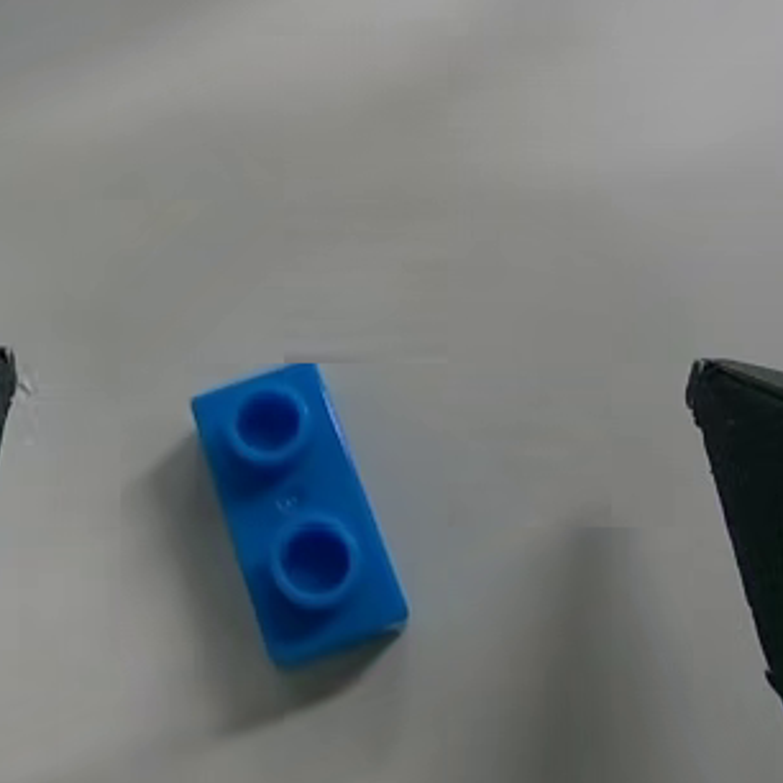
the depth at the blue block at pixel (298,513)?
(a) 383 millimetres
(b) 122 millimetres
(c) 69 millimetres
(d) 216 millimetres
(b) 122 millimetres
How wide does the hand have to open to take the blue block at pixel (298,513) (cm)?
1.7 centimetres
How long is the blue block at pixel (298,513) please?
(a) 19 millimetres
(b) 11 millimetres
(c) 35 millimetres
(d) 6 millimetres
(c) 35 millimetres
